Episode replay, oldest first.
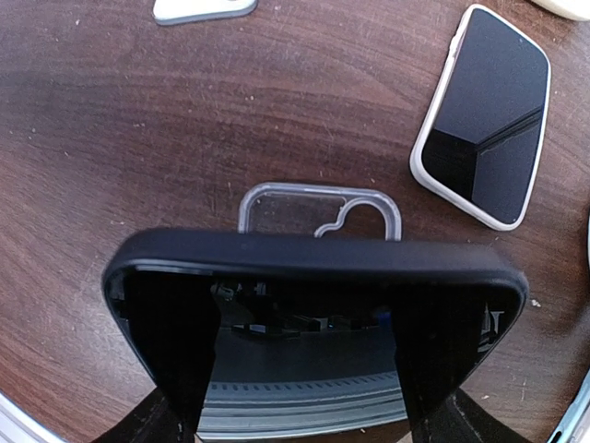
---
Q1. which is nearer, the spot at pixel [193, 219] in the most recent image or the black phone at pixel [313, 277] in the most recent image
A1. Checking the spot at pixel [193, 219] in the most recent image against the black phone at pixel [313, 277] in the most recent image, the one with less depth is the black phone at pixel [313, 277] in the most recent image.

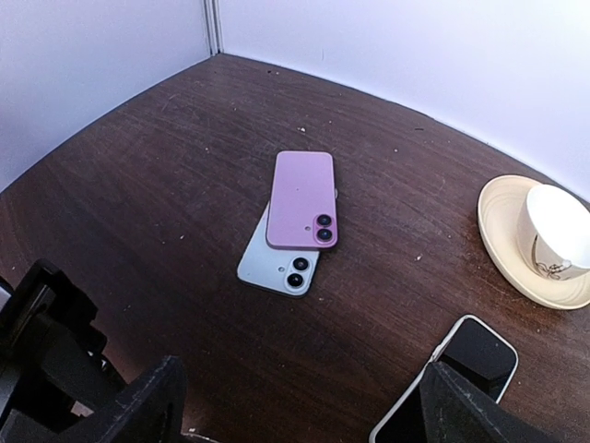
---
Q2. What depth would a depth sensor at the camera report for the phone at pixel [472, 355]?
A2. Measured from the camera, the phone at pixel [472, 355] is 22.8 centimetres away.

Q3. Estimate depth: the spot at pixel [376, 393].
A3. The depth at the spot at pixel [376, 393] is 22.2 centimetres.

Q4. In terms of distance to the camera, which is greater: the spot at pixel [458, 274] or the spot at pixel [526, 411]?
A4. In terms of distance to the camera, between the spot at pixel [458, 274] and the spot at pixel [526, 411] the larger belongs to the spot at pixel [458, 274].

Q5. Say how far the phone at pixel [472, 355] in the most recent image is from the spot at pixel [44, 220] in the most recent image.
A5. The actual distance between the phone at pixel [472, 355] in the most recent image and the spot at pixel [44, 220] in the most recent image is close to 52.8 centimetres.

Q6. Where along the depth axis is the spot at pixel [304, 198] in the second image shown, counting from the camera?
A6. Seen from the camera, the spot at pixel [304, 198] in the second image shown lies at a depth of 33.7 centimetres.

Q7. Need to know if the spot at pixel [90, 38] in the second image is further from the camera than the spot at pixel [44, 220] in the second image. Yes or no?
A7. Yes

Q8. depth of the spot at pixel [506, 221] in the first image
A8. Along the camera's viewing axis, the spot at pixel [506, 221] in the first image is 14.5 centimetres out.

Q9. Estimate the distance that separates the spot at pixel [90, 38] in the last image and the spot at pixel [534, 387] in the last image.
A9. The segment joining the spot at pixel [90, 38] in the last image and the spot at pixel [534, 387] in the last image has a length of 83.0 centimetres.

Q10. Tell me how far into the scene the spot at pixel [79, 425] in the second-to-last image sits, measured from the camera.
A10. From where the picture was taken, the spot at pixel [79, 425] in the second-to-last image is about 13.4 centimetres away.

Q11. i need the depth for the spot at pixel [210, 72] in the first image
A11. The distance from the camera to the spot at pixel [210, 72] in the first image is 16.2 centimetres.

